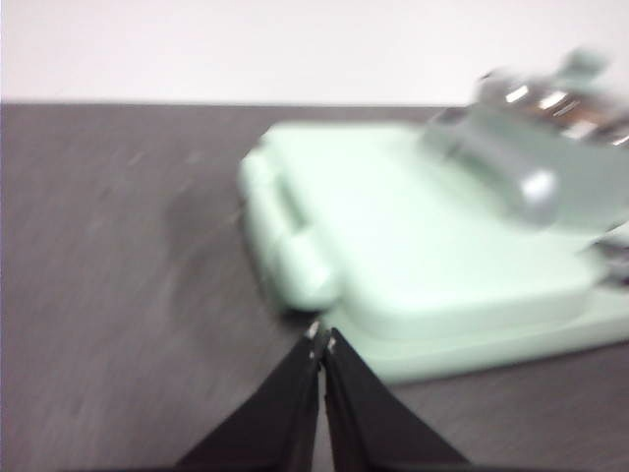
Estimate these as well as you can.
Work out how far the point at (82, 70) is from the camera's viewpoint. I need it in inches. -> 24.1
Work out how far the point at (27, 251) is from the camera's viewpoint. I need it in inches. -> 14.0
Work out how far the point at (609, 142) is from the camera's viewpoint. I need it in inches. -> 12.8
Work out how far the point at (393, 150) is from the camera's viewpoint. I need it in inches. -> 15.2
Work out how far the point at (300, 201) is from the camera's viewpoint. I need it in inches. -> 12.0
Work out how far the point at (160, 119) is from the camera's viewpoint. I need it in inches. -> 23.8
